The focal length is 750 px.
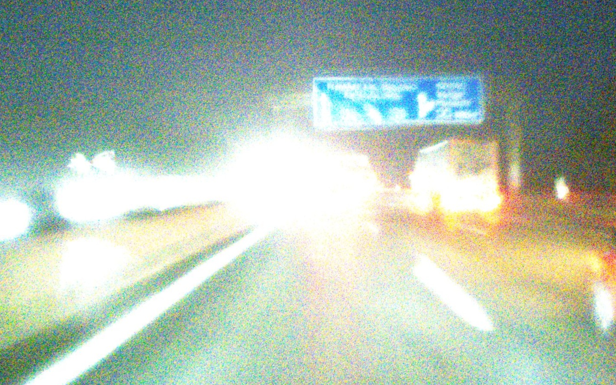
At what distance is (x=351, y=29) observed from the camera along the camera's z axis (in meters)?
56.8

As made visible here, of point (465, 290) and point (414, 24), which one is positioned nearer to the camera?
point (465, 290)

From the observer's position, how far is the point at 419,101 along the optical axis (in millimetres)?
57574

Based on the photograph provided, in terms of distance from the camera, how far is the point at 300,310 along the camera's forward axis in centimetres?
956

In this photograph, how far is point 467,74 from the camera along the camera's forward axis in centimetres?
5740

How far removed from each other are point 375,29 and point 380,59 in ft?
7.21

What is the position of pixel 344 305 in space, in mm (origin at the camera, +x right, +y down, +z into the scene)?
(484, 1452, 10105)

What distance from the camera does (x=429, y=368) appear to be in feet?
21.3

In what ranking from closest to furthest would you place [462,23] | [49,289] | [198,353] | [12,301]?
[198,353]
[12,301]
[49,289]
[462,23]

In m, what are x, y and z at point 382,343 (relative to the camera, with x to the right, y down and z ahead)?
(0.76, 1.47, 7.64)

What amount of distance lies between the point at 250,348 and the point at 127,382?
153cm

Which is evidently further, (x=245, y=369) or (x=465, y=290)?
(x=465, y=290)

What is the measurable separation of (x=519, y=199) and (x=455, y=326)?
31455 millimetres

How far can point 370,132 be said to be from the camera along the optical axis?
2270 inches

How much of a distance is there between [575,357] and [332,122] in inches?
2017

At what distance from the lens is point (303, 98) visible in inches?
2284

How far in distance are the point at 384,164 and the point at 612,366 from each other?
51.5m

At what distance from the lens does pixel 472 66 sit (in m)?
57.2

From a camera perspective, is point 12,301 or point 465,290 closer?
point 12,301

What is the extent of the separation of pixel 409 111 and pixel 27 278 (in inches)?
2005

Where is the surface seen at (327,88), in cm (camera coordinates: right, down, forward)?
(148, -763, 5764)

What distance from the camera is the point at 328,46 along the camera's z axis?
57082 mm

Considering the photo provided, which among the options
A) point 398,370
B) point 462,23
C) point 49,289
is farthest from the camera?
point 462,23
